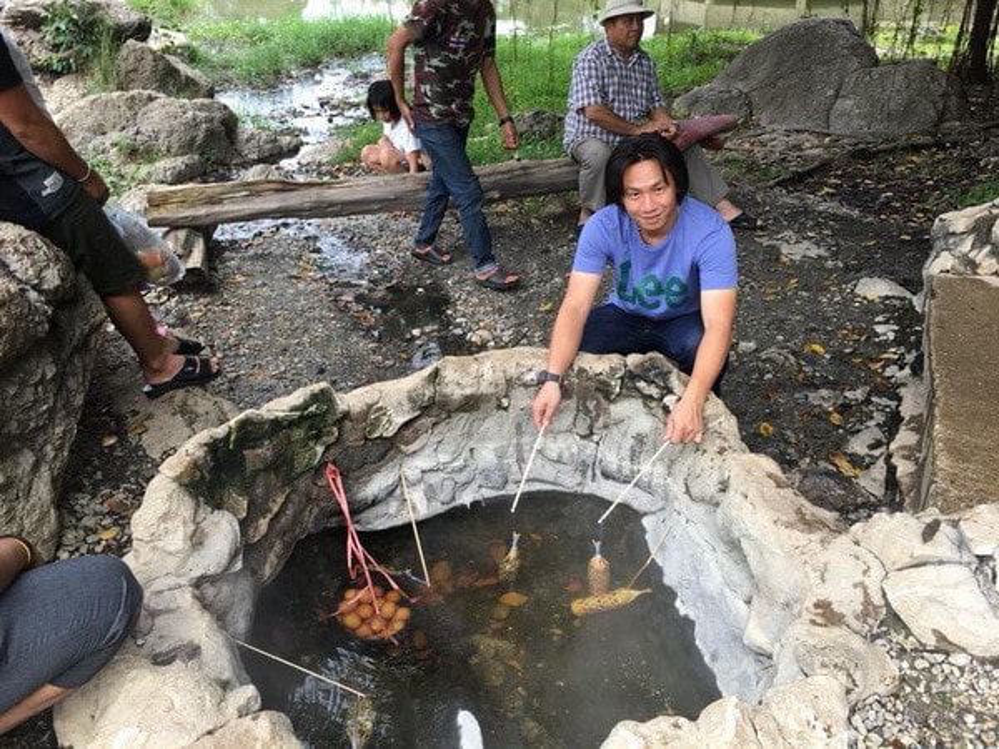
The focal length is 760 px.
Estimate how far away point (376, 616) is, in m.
2.600
